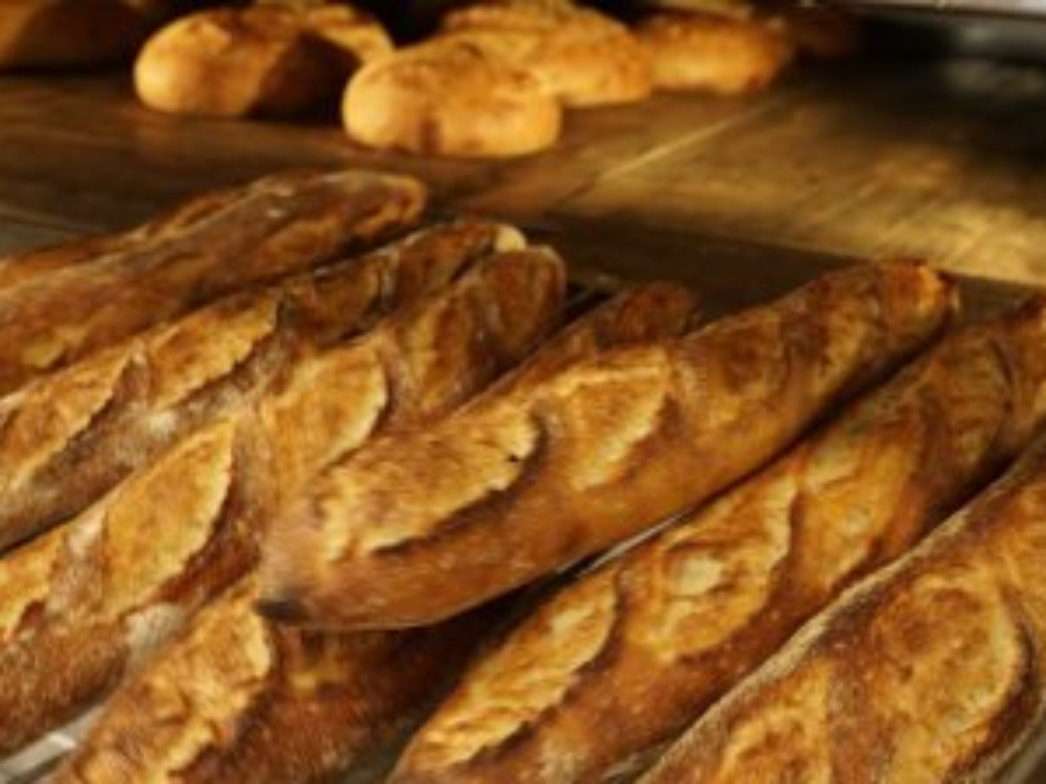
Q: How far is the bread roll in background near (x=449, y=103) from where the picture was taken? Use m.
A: 1.347 metres.
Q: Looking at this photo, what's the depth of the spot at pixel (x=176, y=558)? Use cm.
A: 76.2 centimetres.
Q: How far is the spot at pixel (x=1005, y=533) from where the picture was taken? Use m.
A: 0.730 metres.
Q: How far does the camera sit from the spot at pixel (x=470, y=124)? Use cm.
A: 134.3 centimetres.
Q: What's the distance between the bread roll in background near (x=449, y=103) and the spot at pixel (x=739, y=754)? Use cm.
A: 80.7 centimetres.
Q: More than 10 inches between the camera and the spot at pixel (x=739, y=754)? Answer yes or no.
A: Yes.
